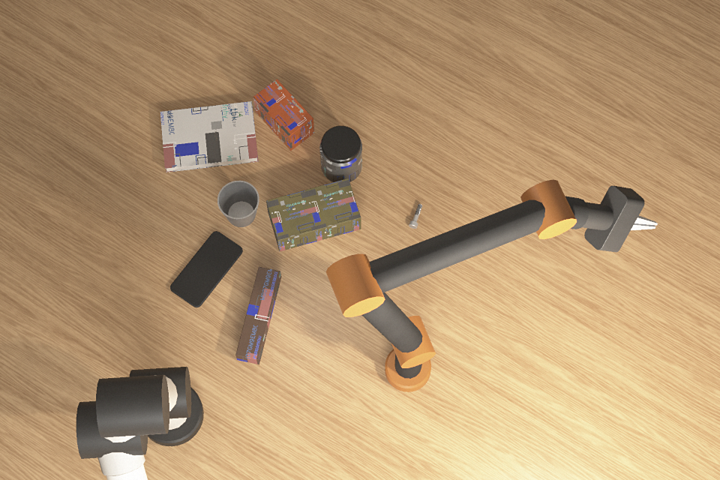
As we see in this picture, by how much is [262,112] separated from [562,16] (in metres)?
0.712

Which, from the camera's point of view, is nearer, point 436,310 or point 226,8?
point 436,310

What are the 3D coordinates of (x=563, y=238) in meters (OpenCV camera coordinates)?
(0.427, -0.002, 2.888)

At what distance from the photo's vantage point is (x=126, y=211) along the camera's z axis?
2911mm

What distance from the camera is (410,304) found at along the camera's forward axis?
9.304 feet

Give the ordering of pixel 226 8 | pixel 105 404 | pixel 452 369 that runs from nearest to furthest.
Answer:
pixel 105 404, pixel 452 369, pixel 226 8

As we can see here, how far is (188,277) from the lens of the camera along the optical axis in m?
2.849

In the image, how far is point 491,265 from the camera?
2.867m

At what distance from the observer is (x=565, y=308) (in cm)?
283.2

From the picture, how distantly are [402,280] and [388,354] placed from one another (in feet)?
1.964

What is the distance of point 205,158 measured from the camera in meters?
2.933

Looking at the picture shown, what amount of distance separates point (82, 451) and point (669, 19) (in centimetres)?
163.2

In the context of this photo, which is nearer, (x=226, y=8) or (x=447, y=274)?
(x=447, y=274)

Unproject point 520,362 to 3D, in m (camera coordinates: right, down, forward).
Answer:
(0.326, 0.249, 2.791)

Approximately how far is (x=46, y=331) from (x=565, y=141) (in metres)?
1.167

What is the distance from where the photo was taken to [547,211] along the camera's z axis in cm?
230.6

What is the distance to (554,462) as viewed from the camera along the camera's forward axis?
2718 millimetres

